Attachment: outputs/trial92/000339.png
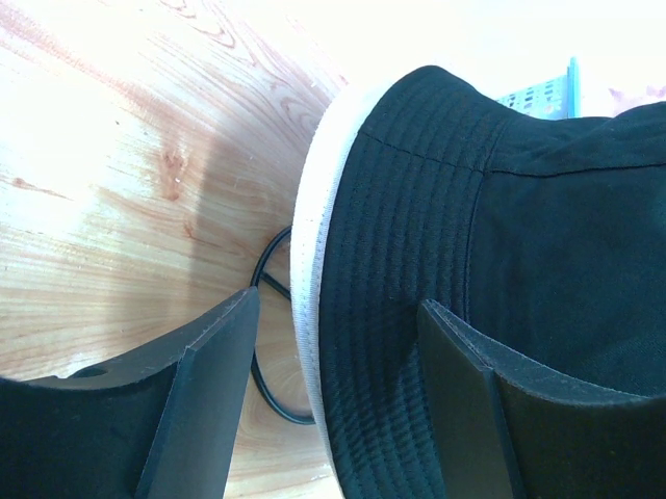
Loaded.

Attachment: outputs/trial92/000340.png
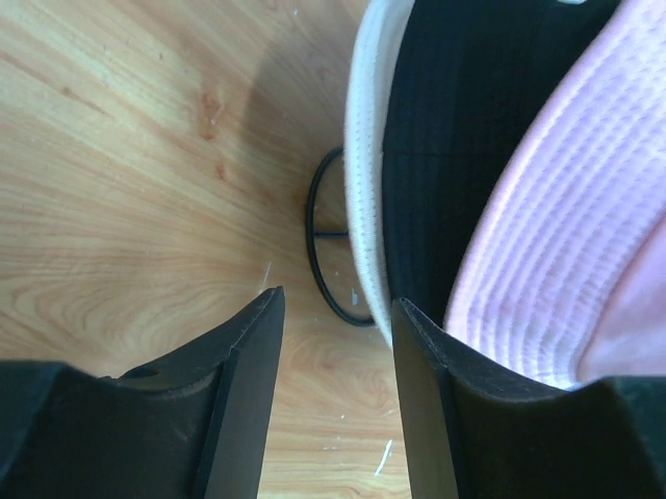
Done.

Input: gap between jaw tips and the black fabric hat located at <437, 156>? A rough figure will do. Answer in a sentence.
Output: Measured at the fingertips, my distance to the black fabric hat located at <437, 156> is 7 cm.
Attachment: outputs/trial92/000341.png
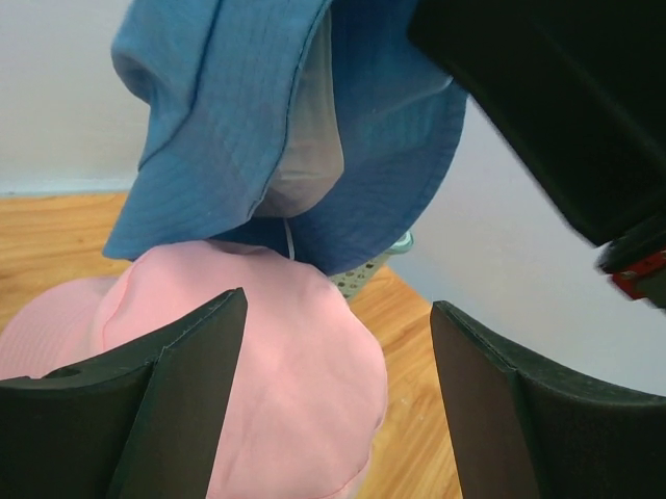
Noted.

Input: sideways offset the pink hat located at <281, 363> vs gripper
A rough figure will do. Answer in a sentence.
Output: I need to move sideways to line up with the pink hat located at <281, 363>, and the move is 3 cm to the left.
